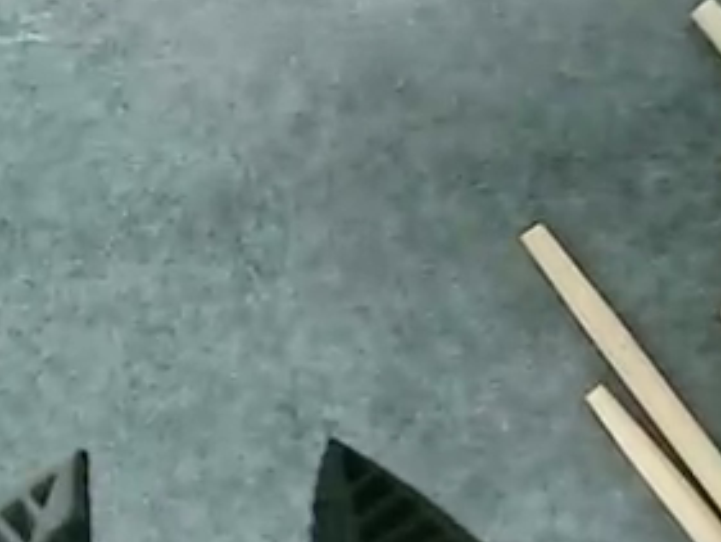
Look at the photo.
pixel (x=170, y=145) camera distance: 23 centimetres.
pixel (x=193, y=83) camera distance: 23 centimetres.
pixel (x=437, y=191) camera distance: 22 centimetres.
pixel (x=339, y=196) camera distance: 22 centimetres.
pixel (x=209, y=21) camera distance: 23 centimetres.
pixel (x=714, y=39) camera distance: 22 centimetres.
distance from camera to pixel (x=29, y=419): 22 centimetres.
